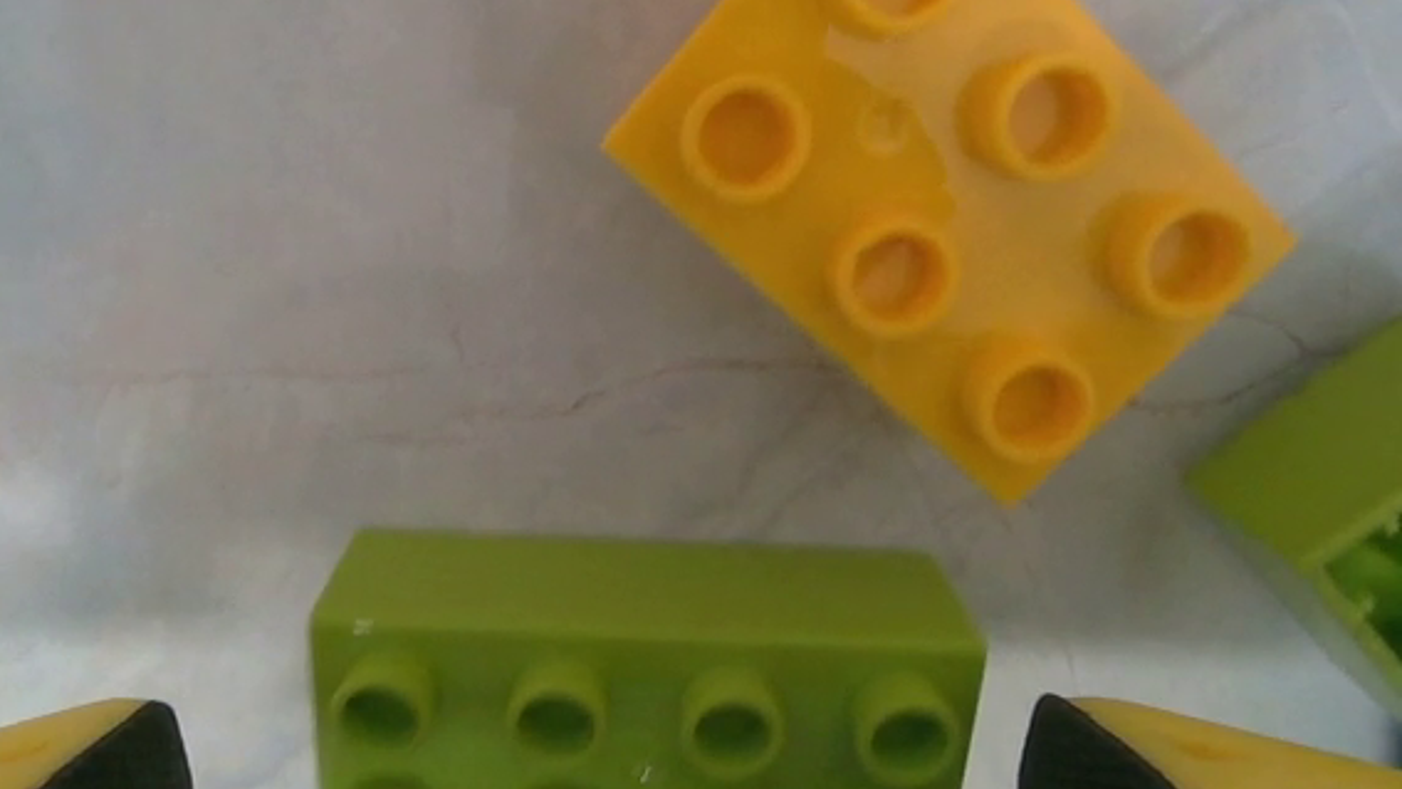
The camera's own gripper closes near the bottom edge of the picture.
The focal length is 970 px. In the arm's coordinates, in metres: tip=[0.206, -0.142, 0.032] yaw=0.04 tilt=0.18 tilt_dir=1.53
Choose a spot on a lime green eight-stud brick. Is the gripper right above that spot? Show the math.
Lime green eight-stud brick: at (649, 716)
Where the gripper would land: (604, 751)
Error right in the picture ≈ 0.004 m
Error up in the picture ≈ 0.004 m
Picture right, in the arm's axes = (cos(yaw), sin(yaw)) = (cos(0.04), sin(0.04)) = (0.999, 0.040)
Picture up, in the arm's axes = (-sin(yaw), cos(yaw)) = (-0.040, 0.999)
Move = error right * picture right + error up * picture up = 0.004 * (0.999, 0.040) + 0.004 * (-0.040, 0.999) = (0.004, 0.004) m
New position = tip + move = (0.206, -0.142) + (0.004, 0.004) = (0.210, -0.138) m
Length of the move = sqrt(0.004^2 + 0.004^2) = 0.006 m
Lined up (within 0.02 m)? 0.006 < 0.02, so yes
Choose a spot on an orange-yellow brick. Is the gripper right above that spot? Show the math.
Orange-yellow brick: at (945, 283)
Where the gripper would land: (604, 751)
Error right in the picture ≈ 0.027 m
Error up in the picture ≈ 0.046 m
Picture right, in the arm's axes = (cos(yaw), sin(yaw)) = (cos(0.04), sin(0.04)) = (0.999, 0.040)
Picture up, in the arm's axes = (-sin(yaw), cos(yaw)) = (-0.040, 0.999)
Move = error right * picture right + error up * picture up = 0.027 * (0.999, 0.040) + 0.046 * (-0.040, 0.999) = (0.025, 0.047) m
New position = tip + move = (0.206, -0.142) + (0.025, 0.047) = (0.231, -0.095) m
Length of the move = sqrt(0.025^2 + 0.047^2) = 0.053 m
Lined up (within 0.02 m)? 0.053 >= 0.02, so no
